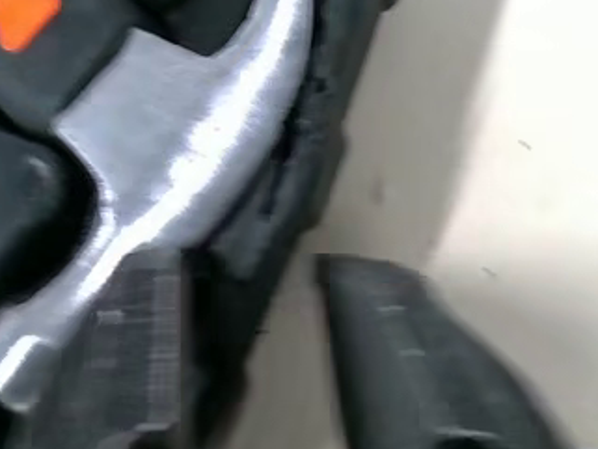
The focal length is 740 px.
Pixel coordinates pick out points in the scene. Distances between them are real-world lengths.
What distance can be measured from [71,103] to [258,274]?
0.042 m

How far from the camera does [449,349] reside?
84 mm

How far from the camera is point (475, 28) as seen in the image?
0.428 ft

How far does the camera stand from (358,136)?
129mm

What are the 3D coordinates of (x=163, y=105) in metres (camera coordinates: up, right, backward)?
(0.019, -0.021, -0.115)

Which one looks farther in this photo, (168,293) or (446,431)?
(168,293)

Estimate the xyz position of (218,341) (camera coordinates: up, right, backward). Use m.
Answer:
(-0.018, -0.012, -0.115)

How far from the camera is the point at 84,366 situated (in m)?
0.077

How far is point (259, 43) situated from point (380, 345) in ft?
0.177

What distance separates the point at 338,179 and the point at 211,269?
0.089ft

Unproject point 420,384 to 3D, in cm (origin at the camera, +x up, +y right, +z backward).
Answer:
(-1.6, 1.2, -7.5)

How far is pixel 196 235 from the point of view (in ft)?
0.364

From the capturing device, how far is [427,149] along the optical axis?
4.95 inches

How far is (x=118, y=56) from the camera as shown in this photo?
12.0 centimetres

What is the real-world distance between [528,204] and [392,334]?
45 mm

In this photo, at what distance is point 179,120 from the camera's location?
11.4cm

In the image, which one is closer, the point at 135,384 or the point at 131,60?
the point at 135,384

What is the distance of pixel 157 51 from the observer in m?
0.119

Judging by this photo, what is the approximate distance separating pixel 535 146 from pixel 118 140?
0.066 meters

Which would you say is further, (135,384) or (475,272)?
(475,272)

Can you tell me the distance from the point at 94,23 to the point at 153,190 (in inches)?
1.29

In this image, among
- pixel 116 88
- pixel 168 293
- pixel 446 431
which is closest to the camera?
pixel 446 431

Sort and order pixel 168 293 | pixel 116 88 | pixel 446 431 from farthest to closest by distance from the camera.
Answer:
pixel 116 88, pixel 168 293, pixel 446 431
